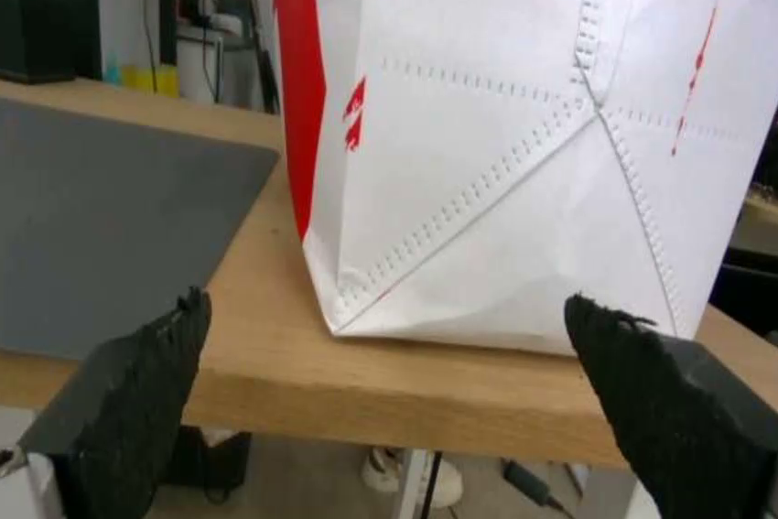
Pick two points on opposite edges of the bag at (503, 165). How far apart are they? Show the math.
Physical size ~ 22.3 cm
Endpoints: (287, 165), (753, 165)
Apparent size = 753 - 287 = 466 px
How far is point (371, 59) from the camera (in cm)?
18.2
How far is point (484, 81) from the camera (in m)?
0.182
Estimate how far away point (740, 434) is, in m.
0.076
